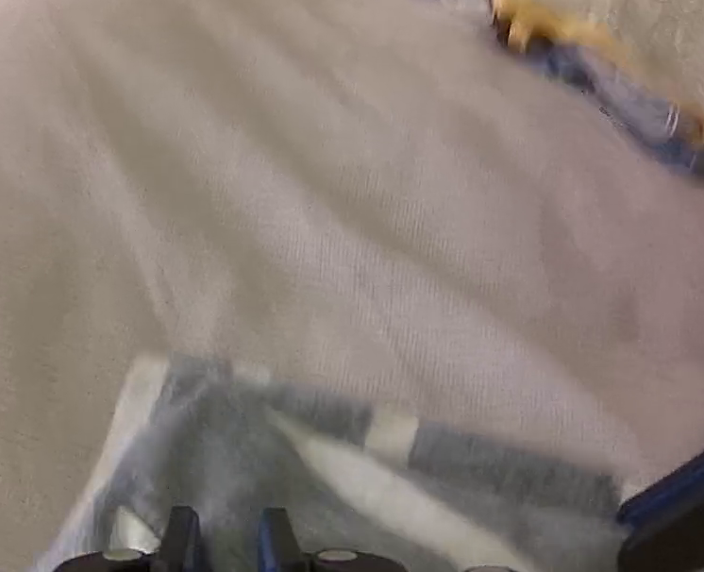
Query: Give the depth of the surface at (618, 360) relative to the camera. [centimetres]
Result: 21 cm
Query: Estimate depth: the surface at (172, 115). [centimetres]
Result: 25 cm
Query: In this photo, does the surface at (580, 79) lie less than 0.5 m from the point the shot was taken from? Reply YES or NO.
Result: YES
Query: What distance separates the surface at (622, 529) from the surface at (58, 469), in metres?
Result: 0.14 m
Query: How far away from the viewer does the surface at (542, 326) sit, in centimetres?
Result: 21 cm
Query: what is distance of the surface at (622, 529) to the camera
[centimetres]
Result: 16 cm
